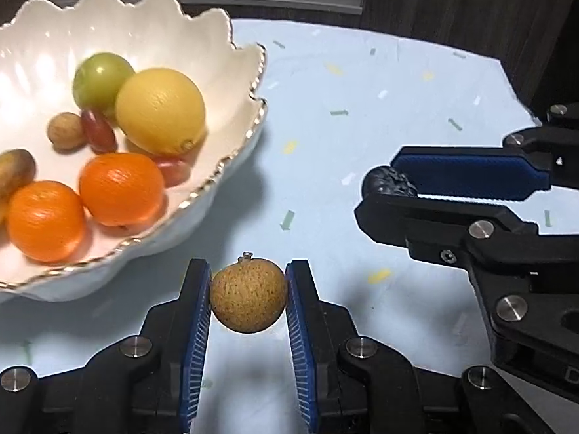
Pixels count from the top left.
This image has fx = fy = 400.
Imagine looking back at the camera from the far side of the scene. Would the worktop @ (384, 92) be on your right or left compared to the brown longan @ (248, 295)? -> Left.
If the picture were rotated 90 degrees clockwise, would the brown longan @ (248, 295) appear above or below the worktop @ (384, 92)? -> Above.
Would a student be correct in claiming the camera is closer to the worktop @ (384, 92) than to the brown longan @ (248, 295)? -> No.
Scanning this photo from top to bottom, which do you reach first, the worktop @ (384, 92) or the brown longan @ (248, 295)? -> The worktop.
